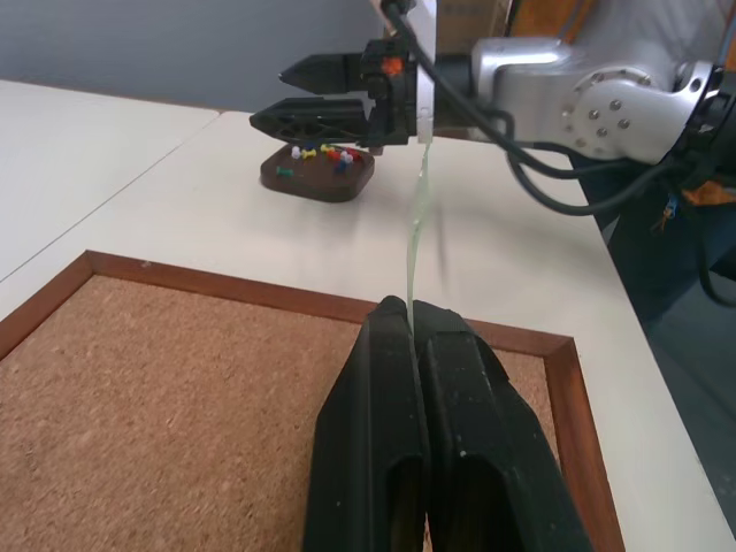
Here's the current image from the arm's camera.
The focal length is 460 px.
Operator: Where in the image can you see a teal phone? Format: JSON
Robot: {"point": null}
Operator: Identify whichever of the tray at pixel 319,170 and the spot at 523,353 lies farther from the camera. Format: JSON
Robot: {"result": "tray at pixel 319,170"}
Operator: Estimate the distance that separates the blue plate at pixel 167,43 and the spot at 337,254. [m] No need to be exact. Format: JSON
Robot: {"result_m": null}
